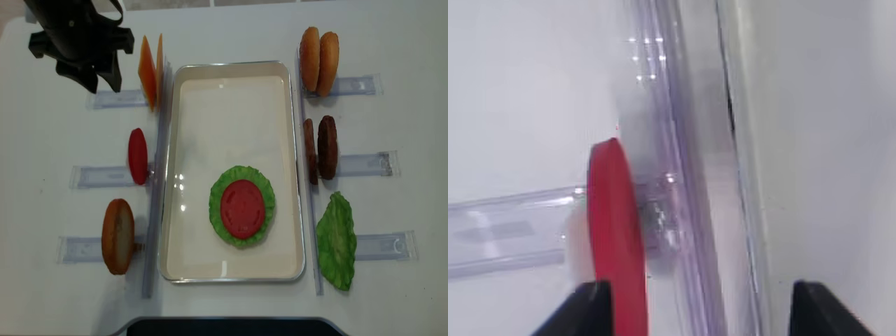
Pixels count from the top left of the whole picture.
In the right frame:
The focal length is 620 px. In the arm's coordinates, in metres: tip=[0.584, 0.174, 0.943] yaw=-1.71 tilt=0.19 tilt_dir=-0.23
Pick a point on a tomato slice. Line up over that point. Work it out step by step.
Tomato slice: pixel (615, 243)
Where the gripper would land: (691, 161)
Offset right in the picture ≈ -0.026 m
Offset up in the picture ≈ -0.014 m
Picture right, in the arm's axes = (cos(yaw), sin(yaw)) = (cos(-1.71), sin(-1.71)) = (-0.139, -0.990)
Picture up, in the arm's axes = (-sin(yaw), cos(yaw)) = (0.990, -0.139)
Move = offset right × picture right + offset up × picture up = -0.026 × (-0.139, -0.990) + (-0.014) × (0.990, -0.139) = (-0.010, 0.028) m
Goal = tip + move = (0.584, 0.174) + (-0.010, 0.028) = (0.574, 0.202) m
Length of the move = √((-0.010)² + 0.028²) = 0.030 m
Lined up before moving (within 0.02 m)? 0.030 ≥ 0.02, so no
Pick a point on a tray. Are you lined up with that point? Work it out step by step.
Tray: pixel (864, 75)
Where the gripper would land: (691, 161)
Offset right in the picture ≈ 0.075 m
Offset up in the picture ≈ 0.037 m
Picture right, in the arm's axes = (cos(yaw), sin(yaw)) = (cos(-1.71), sin(-1.71)) = (-0.139, -0.990)
Picture up, in the arm's axes = (-sin(yaw), cos(yaw)) = (0.990, -0.139)
Move = offset right × picture right + offset up × picture up = 0.075 × (-0.139, -0.990) + 0.037 × (0.990, -0.139) = (0.026, -0.079) m
Goal = tip + move = (0.584, 0.174) + (0.026, -0.079) = (0.610, 0.095) m
Length of the move = √(0.026² + (-0.079)²) = 0.083 m
Lined up (within 0.02 m)? 0.083 ≥ 0.02, so no
